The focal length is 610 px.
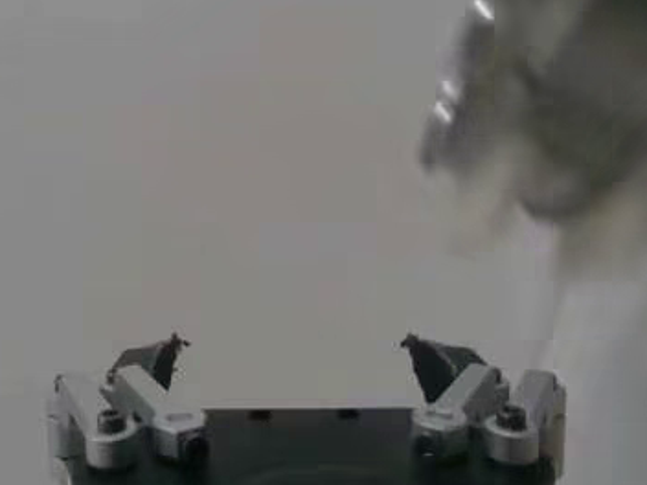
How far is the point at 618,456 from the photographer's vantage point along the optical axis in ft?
1.484

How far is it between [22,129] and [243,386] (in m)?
0.365

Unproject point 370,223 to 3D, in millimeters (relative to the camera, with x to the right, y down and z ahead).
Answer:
(49, -21, 657)

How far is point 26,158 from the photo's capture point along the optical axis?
619 millimetres

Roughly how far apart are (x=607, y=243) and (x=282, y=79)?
1.160ft

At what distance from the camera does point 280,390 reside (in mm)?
653

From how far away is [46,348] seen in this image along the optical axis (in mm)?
624

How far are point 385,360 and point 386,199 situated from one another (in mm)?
173

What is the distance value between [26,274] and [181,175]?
0.645ft

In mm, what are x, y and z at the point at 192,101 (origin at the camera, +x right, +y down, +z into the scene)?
(-143, -152, 638)

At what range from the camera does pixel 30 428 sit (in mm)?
623

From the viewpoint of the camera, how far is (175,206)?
0.637 metres

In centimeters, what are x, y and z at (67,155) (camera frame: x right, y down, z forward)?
(-27.7, -9.4, 62.4)

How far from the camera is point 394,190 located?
0.659 meters

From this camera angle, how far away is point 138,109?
0.632 meters

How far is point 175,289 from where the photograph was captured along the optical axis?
0.638 meters

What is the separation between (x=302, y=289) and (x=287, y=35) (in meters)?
0.274

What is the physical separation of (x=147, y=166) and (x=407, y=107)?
0.287 metres
